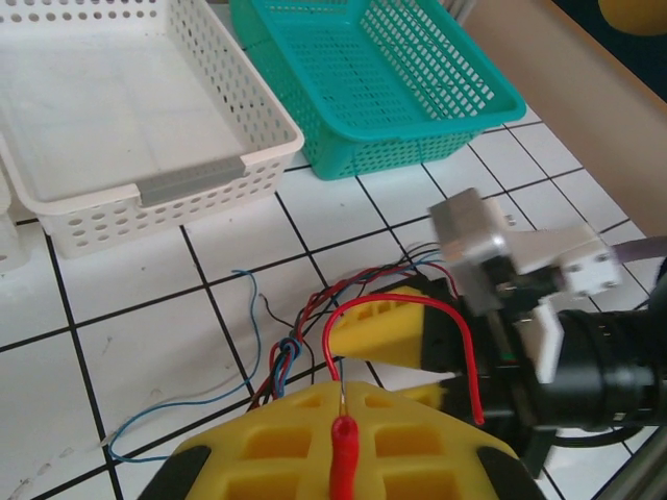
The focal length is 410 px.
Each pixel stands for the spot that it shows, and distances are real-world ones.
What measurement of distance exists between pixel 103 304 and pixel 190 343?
7.1 cm

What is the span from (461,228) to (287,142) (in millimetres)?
238

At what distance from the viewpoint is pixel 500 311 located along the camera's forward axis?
0.170m

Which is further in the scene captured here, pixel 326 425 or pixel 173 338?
pixel 173 338

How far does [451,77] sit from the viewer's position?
1.683 feet

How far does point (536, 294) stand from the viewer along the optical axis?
0.515ft

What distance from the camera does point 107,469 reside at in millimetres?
259

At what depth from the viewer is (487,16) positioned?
29.67 inches

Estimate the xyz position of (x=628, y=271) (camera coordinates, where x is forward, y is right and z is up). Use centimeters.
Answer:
(53.1, 38.7, -2.5)

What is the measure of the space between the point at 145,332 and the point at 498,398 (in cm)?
25.0

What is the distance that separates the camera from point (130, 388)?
0.941 ft

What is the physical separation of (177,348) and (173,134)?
22.0 centimetres

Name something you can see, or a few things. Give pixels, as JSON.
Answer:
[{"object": "red cable", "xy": [340, 469]}]

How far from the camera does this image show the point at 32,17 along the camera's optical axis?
1.332 feet

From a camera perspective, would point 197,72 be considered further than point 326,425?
Yes

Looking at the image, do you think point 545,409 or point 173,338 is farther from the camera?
point 173,338

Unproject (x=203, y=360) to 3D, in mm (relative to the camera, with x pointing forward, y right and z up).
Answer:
(311, -97, -82)

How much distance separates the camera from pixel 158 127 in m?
0.411
